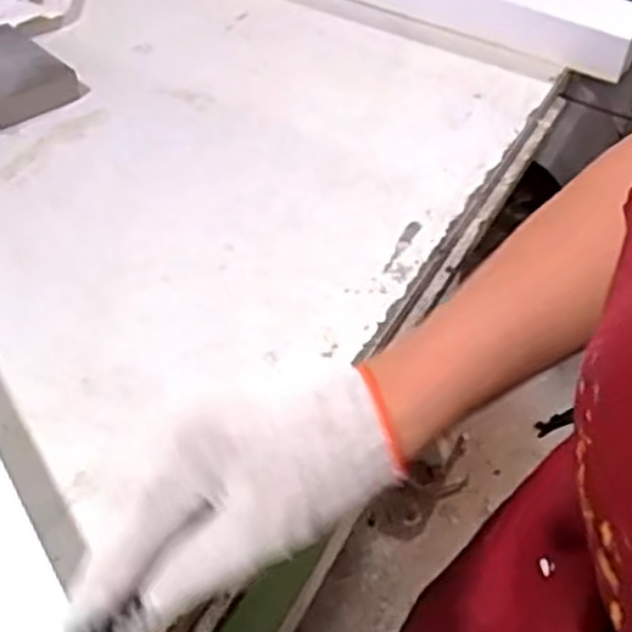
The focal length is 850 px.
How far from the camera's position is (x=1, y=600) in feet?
1.288

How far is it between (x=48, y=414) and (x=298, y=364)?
0.143 m

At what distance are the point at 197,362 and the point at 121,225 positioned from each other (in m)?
0.139

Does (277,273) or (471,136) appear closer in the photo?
(277,273)

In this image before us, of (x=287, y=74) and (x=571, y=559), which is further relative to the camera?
(x=287, y=74)

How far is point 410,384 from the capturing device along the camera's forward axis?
0.354 meters

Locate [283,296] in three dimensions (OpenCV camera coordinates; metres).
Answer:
(-0.020, -0.014, 0.554)

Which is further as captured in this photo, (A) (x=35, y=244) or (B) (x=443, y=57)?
(B) (x=443, y=57)

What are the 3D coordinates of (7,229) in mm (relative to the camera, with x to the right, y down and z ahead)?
(-208, -60, 590)

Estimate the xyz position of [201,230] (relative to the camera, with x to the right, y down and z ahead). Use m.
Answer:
(-0.079, -0.061, 0.593)

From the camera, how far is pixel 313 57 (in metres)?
0.745

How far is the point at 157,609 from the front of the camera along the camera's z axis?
352 millimetres

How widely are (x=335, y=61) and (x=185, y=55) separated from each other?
13.4cm

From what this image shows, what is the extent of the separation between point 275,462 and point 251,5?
23.47 inches

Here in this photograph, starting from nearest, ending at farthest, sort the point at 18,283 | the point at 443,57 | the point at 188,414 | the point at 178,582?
1. the point at 178,582
2. the point at 188,414
3. the point at 18,283
4. the point at 443,57

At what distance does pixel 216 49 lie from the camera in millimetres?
758

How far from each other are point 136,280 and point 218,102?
0.710 feet

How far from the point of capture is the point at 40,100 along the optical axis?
67.6 centimetres

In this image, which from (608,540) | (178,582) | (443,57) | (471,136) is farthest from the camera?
(443,57)

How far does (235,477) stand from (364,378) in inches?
2.63

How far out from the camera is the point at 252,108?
2.285 feet

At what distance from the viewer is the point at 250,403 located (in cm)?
49.1

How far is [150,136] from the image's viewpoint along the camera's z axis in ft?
2.187
